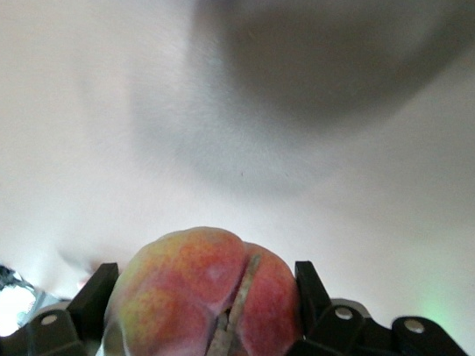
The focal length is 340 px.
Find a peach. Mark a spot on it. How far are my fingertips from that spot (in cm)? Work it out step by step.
Where the fingertips would meet: at (206, 270), depth ≈ 16.4 cm
Peach: at (177, 289), depth ≈ 11.7 cm
Forward = object depth − fingertip depth = 11.7 − 16.4 = -4.7 cm
Right of the fingertips ≈ -0.7 cm
Down from the fingertips ≈ -1.0 cm
Straight-line distance = √(forward² + right² + down²) = √((-4.7)² + (-0.7)² + (-1.0)²) = 4.9 cm
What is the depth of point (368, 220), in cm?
23.9
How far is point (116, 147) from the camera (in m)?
0.236
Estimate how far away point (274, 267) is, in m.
0.129
